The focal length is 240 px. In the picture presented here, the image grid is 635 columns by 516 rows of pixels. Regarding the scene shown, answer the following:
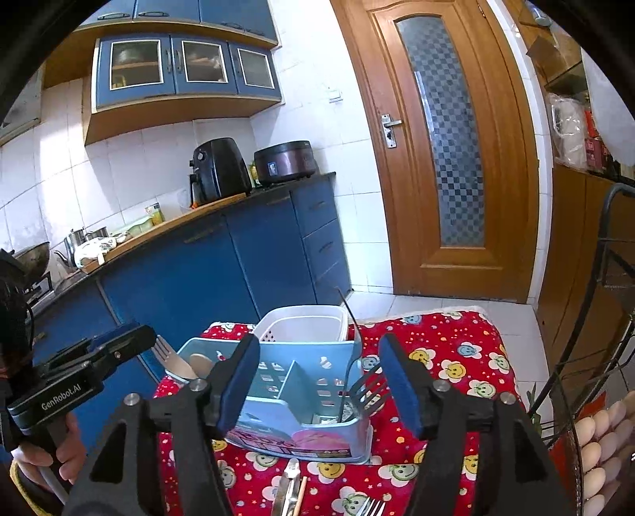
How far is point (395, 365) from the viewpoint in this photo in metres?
0.094

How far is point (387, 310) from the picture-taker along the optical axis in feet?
4.499

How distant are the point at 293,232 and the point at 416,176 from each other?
2.218 feet

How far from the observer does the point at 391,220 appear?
1263mm

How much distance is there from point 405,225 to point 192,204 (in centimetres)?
105.8

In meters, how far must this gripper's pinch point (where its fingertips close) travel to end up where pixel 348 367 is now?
0.070

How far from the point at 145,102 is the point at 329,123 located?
3.162 feet

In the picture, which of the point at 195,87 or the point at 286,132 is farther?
the point at 286,132

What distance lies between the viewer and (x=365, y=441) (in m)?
0.200

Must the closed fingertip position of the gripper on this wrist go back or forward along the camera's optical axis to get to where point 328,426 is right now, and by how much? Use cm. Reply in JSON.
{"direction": "forward", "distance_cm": 3.4}

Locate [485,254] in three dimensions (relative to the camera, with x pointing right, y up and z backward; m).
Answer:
(0.884, 0.114, -1.069)

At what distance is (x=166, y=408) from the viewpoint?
0.205 ft

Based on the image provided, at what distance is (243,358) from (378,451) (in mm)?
223

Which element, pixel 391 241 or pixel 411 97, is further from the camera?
pixel 391 241

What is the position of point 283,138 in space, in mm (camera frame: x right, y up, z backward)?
(-219, 868, -1352)

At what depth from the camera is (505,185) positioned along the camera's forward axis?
85.8cm

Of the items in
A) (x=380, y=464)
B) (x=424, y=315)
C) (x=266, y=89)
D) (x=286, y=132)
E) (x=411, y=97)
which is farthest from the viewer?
(x=286, y=132)

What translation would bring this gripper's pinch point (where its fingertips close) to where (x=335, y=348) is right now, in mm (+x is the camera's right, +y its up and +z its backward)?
(14, -25, -71)

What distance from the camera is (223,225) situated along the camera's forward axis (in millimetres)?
759

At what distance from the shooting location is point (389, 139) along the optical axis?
104.8 cm

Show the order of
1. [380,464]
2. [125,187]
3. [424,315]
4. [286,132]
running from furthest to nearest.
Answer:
1. [286,132]
2. [125,187]
3. [424,315]
4. [380,464]

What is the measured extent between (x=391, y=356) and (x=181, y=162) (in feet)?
4.441

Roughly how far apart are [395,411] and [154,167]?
4.314 feet

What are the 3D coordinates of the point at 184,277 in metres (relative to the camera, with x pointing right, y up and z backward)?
(-0.399, -0.005, -0.648)

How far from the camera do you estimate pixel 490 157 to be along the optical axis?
33.14 inches

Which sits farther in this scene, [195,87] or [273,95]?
[273,95]

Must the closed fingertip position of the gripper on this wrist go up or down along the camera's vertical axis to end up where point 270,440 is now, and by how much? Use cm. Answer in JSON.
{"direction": "down", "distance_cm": 12.1}
